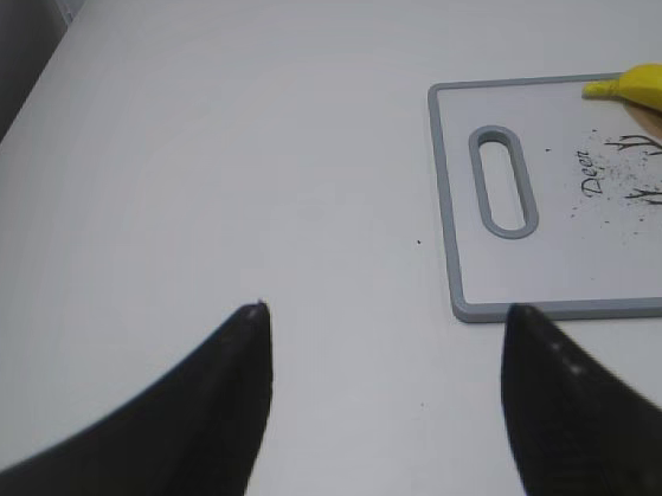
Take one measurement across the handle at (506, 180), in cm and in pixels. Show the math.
True span ~ 4.0 cm
Endpoints: (476, 188), (528, 176)
Span in the image = sqrt((528 - 476)**2 + (188 - 176)**2) = 53 px
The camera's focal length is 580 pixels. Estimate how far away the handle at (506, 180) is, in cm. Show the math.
Distance = focal length * true span / span in the image = 580 * 4.0 / 53 = 43.8 cm
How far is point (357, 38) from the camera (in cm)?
56.4
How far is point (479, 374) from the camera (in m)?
0.34
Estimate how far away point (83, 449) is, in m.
0.07
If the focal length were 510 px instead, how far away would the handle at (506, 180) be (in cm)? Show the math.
Distance = focal length * true span / span in the image = 510 * 4.0 / 53 = 38.5 cm
